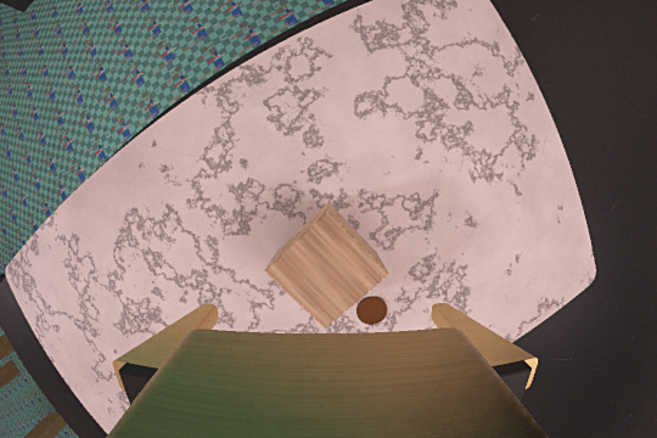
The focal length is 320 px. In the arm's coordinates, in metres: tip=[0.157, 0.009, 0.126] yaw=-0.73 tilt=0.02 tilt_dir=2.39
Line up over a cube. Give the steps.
Cube: at (326, 267)
Spot straight below the gripper: (326, 274)
Error right in the image ≈ 0.000 m
Error up in the image ≈ 0.006 m
Image right, in the arm's axes = (cos(yaw), sin(yaw)) = (cos(-0.73), sin(-0.73)) = (0.745, -0.667)
Image up, in the arm's axes = (-sin(yaw), cos(yaw)) = (0.667, 0.745)
Move = error right * image right + error up * image up = 0.000 * (0.745, -0.667) + 0.006 * (0.667, 0.745) = (0.004, 0.004) m
New position = tip + move = (0.157, 0.009) + (0.004, 0.004) = (0.161, 0.013) m
Distance to move = sqrt(0.004^2 + 0.004^2) = 0.006 m
Lined up before moving (within 0.02 m)? 0.006 < 0.02, so yes
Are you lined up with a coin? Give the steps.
Coin: at (371, 310)
Spot straight below the gripper: (326, 274)
Error right in the image ≈ 0.036 m
Error up in the image ≈ -0.049 m
Image right, in the arm's axes = (cos(yaw), sin(yaw)) = (cos(-0.73), sin(-0.73)) = (0.745, -0.667)
Image up, in the arm's axes = (-sin(yaw), cos(yaw)) = (0.667, 0.745)
Move = error right * image right + error up * image up = 0.036 * (0.745, -0.667) + (-0.049) * (0.667, 0.745) = (-0.006, -0.061) m
New position = tip + move = (0.157, 0.009) + (-0.006, -0.061) = (0.151, -0.052) m
Distance to move = sqrt((-0.006)^2 + (-0.061)^2) = 0.061 m
Lined up (within 0.02 m)? 0.061 >= 0.02, so no
